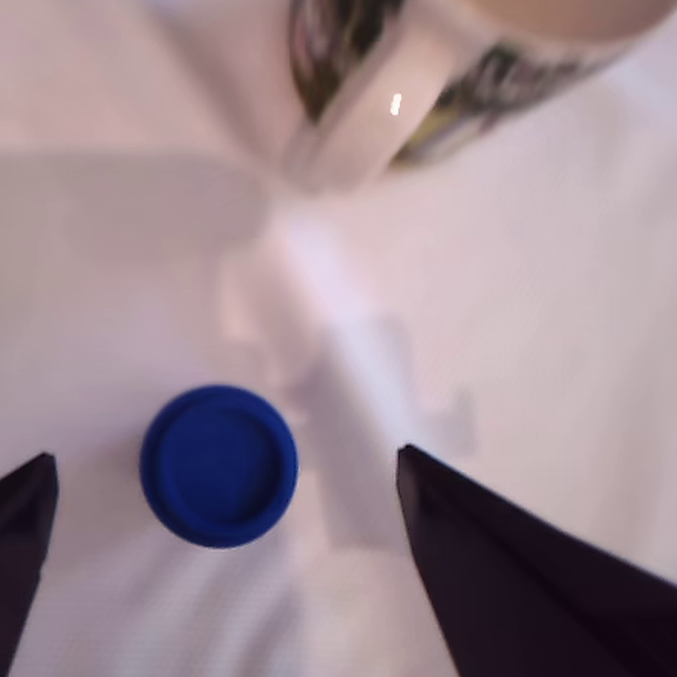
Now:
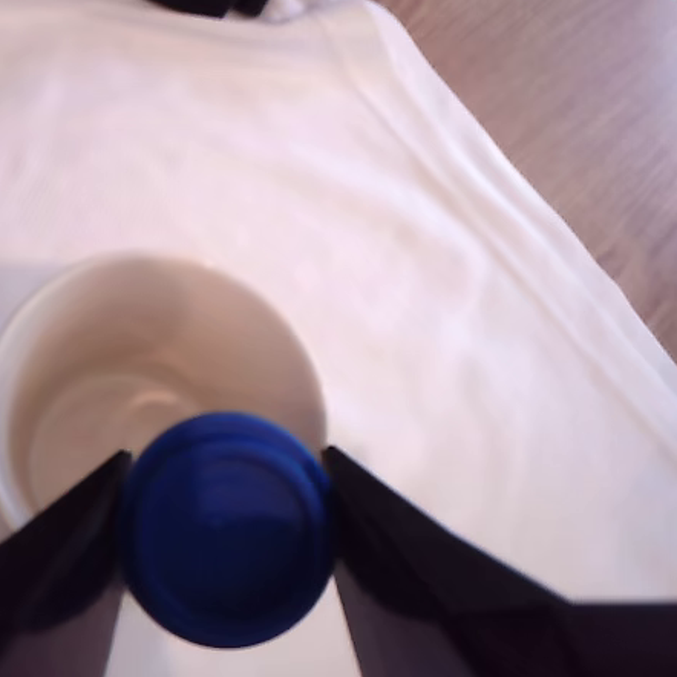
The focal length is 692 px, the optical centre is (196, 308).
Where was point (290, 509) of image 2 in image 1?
moved
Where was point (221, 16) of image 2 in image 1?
out of view
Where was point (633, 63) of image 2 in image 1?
out of view
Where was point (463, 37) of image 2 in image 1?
out of view
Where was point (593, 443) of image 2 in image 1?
out of view
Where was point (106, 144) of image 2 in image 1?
out of view
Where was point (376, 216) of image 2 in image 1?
out of view
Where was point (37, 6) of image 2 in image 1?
out of view
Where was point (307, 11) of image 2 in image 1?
out of view
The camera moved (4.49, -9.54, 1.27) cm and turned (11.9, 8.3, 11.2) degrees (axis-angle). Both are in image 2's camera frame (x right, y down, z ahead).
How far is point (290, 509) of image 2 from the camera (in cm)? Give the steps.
In image 1: it moved, so can't triangulate
Depth ~ 10.1 cm
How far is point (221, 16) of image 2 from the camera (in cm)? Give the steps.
In image 1: out of view, so can't triangulate
Depth ~ 37.5 cm
